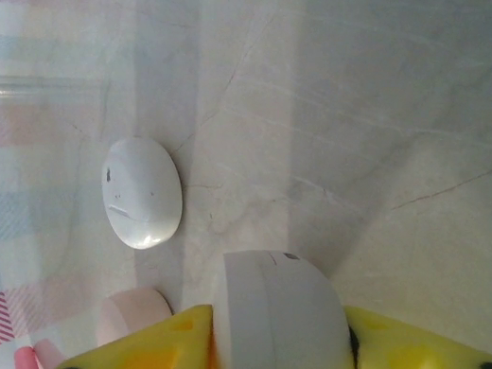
Quick one: depth of the white oval charging case at (277, 327)? Reply in plain English.
The estimated depth of the white oval charging case at (277, 327) from the camera is 7.0 centimetres.
